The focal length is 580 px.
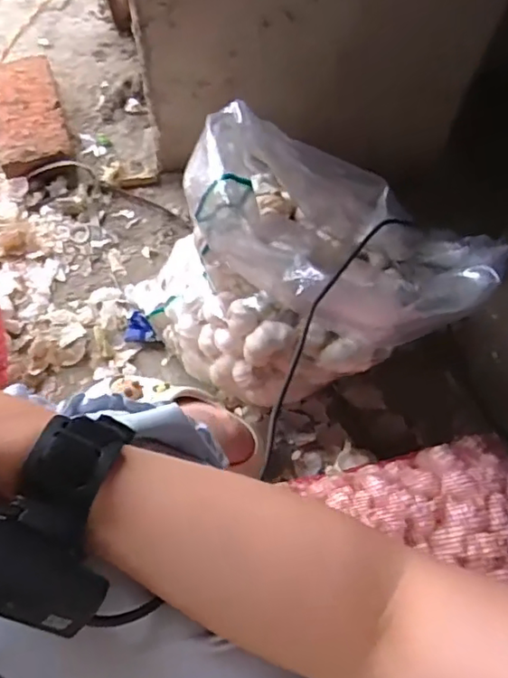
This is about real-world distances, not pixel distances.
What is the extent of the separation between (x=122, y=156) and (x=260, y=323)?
1.580ft

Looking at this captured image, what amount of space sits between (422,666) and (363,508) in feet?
1.135

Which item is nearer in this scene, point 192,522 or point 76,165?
point 192,522

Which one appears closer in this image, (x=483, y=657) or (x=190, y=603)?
(x=483, y=657)

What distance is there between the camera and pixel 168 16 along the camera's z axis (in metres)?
0.716

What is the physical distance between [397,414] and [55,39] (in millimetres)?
906

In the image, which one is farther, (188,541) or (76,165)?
(76,165)

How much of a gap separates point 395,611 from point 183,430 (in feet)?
0.557

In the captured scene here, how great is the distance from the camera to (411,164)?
0.928 m

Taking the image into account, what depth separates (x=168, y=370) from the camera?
2.677 ft

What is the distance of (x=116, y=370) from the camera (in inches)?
31.77

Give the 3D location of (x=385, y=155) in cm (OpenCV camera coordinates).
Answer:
(20.0, -28.0, 89.8)

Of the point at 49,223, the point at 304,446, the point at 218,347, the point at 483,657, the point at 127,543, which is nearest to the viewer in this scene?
the point at 483,657

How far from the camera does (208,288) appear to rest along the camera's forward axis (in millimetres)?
678

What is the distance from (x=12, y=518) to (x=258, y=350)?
39.7 cm

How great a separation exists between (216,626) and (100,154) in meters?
0.858

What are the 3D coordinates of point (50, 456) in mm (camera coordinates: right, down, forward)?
(-91, 52, 252)

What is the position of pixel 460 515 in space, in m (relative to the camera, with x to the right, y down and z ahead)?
(0.206, 0.177, 0.571)

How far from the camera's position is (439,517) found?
0.581 m

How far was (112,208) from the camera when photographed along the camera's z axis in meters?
0.917

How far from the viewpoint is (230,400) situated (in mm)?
794

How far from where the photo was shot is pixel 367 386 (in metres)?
0.797

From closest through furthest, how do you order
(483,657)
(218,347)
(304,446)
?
(483,657) → (218,347) → (304,446)
